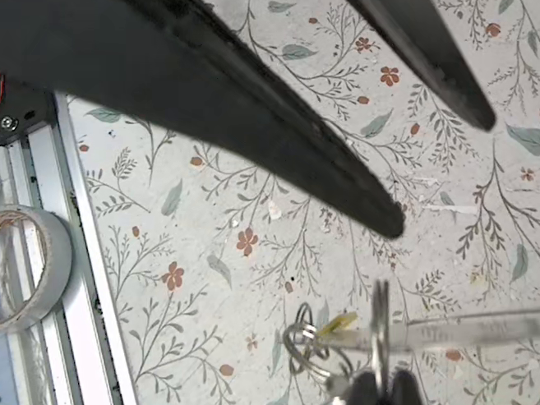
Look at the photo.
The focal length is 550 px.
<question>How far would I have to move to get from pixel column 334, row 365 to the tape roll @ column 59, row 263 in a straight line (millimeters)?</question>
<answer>231 mm</answer>
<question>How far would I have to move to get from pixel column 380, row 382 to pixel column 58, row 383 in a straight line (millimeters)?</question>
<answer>447 mm</answer>
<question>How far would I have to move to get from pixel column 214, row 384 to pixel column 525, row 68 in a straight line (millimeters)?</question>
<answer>328 mm</answer>
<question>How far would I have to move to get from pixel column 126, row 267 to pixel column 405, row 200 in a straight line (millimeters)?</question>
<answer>229 mm</answer>
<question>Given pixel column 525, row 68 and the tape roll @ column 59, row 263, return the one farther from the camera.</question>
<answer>the tape roll @ column 59, row 263</answer>
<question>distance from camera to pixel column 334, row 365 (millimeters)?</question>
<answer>428 mm</answer>
